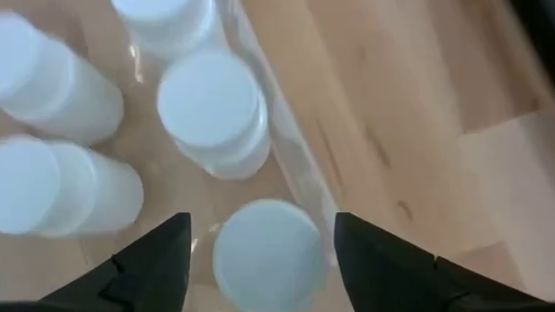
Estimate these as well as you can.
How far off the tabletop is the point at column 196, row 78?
roughly 7.3cm

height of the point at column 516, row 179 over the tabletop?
roughly 0.0cm

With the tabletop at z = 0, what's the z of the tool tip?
roughly 7.7cm

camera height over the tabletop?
roughly 18.8cm

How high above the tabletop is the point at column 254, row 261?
roughly 7.2cm

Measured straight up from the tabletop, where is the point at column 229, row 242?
roughly 7.3cm

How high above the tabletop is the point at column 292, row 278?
roughly 7.2cm

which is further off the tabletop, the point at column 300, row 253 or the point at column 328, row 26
the point at column 300, row 253

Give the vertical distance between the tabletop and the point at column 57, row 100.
roughly 5.4cm

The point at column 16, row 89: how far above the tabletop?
roughly 7.2cm

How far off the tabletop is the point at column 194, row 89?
roughly 7.3cm

